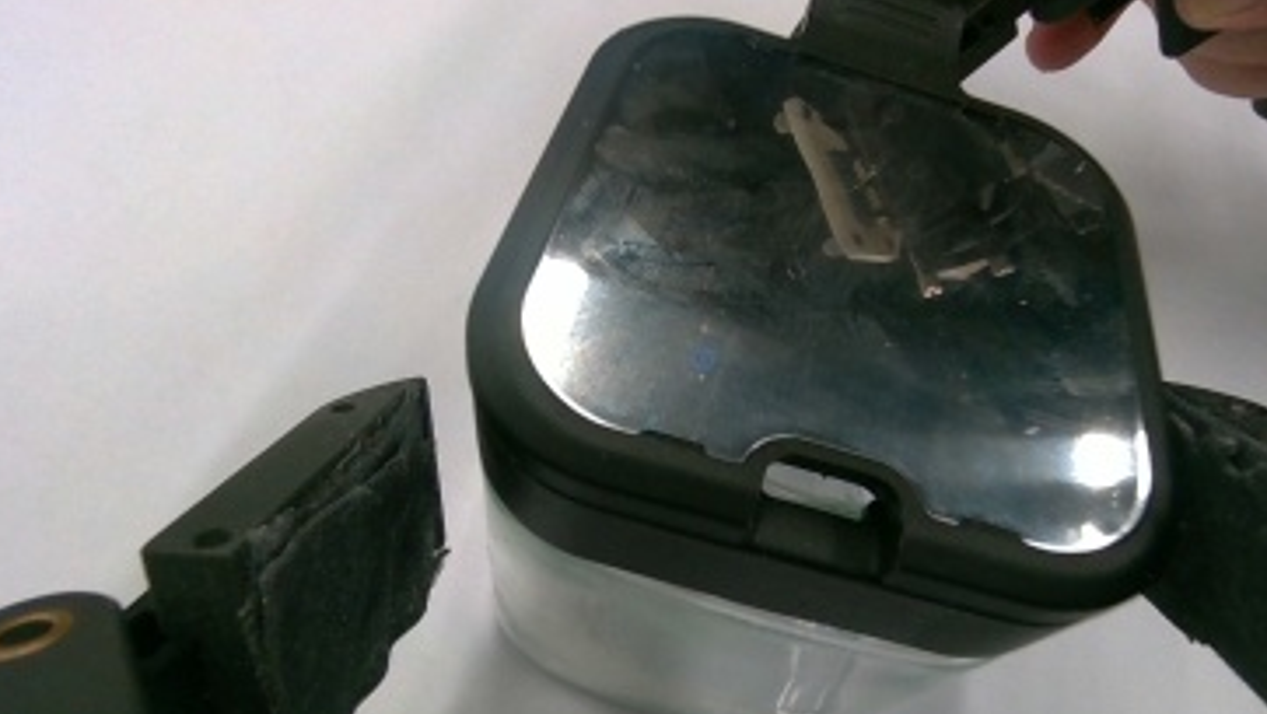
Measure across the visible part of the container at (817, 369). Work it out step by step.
Real size ≈ 7.1 cm
Edges: (473, 302), (1156, 507)
Size in the image = √((1156 − 473)² + (507 − 302)²) = 713 px
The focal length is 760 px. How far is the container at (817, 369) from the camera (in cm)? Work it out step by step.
Distance from the camera = focal length × real size / size in the image = 760 × 7.1 / 713 = 7.6 cm
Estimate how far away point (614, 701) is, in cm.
13.2
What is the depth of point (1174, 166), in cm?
26.6
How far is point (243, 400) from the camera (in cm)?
15.2
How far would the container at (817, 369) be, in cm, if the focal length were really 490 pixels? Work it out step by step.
Distance from the camera = focal length × real size / size in the image = 490 × 7.1 / 713 = 4.9 cm
